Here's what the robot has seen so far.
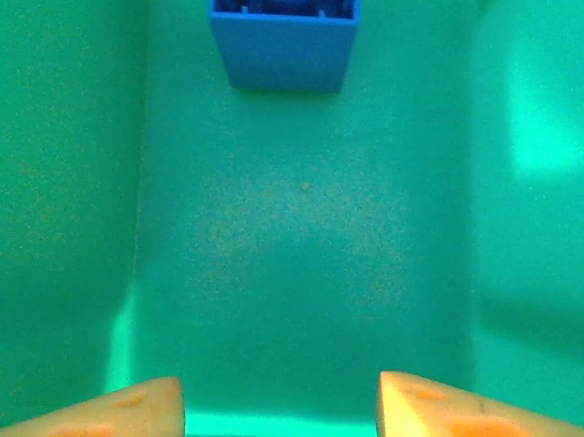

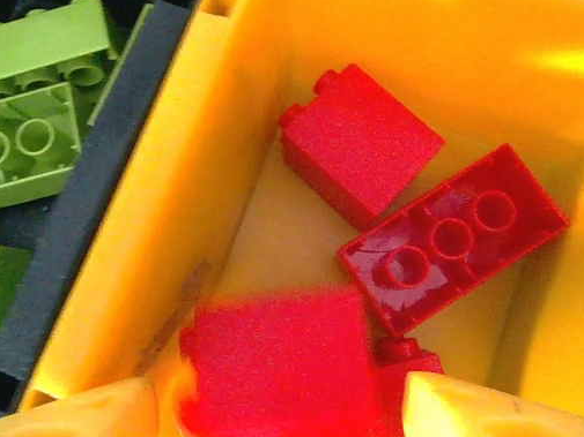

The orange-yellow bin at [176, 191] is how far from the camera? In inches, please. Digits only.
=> 3.6
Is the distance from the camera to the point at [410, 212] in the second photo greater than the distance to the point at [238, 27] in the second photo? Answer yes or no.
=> yes
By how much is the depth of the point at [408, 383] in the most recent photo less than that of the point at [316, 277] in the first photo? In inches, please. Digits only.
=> 1.6
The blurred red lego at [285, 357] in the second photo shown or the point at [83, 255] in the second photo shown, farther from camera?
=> blurred red lego at [285, 357] in the second photo shown
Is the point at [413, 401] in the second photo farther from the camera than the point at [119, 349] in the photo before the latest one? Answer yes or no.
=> no
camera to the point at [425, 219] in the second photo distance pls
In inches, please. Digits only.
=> 5.6
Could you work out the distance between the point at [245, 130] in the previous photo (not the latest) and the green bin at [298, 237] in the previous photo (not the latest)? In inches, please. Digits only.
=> 1.4
